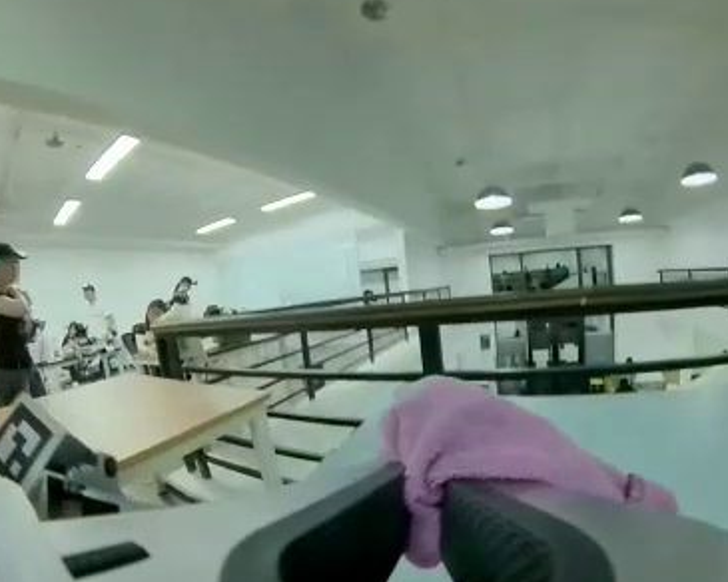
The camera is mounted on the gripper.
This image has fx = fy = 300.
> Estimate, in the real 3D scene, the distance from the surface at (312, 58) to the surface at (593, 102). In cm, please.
323.8 cm
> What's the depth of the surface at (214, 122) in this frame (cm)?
199.0 cm
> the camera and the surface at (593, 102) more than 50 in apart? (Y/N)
Y
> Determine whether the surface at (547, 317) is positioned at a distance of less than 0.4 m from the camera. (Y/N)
N
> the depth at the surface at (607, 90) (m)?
2.483 m
